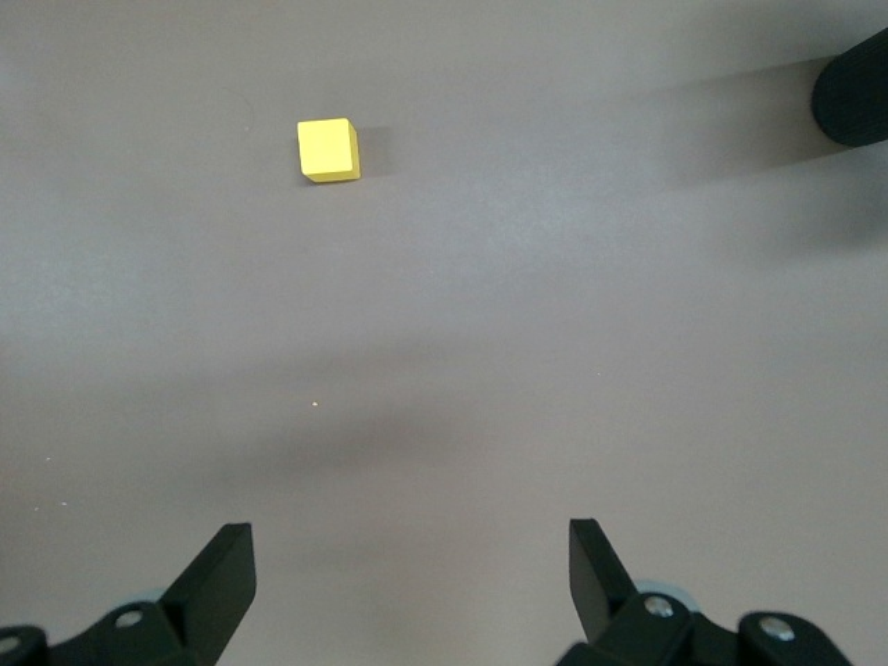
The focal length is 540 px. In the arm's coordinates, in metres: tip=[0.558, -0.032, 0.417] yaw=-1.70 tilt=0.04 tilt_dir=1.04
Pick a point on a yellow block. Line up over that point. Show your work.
Yellow block: at (328, 142)
Going straight down, the gripper lands at: (448, 351)
Offset right in the picture ≈ -0.110 m
Offset up in the picture ≈ 0.209 m
Picture right, in the arm's axes = (cos(yaw), sin(yaw)) = (cos(-1.70), sin(-1.70)) = (-0.129, -0.992)
Picture up, in the arm's axes = (-sin(yaw), cos(yaw)) = (0.992, -0.129)
Move = offset right × picture right + offset up × picture up = -0.110 × (-0.129, -0.992) + 0.209 × (0.992, -0.129) = (0.222, 0.082) m
New position = tip + move = (0.558, -0.032) + (0.222, 0.082) = (0.780, 0.050) m
Distance to move = √(0.222² + 0.082²) = 0.237 m
Lined up before the move (within 0.02 m)? 0.237 ≥ 0.02, so no
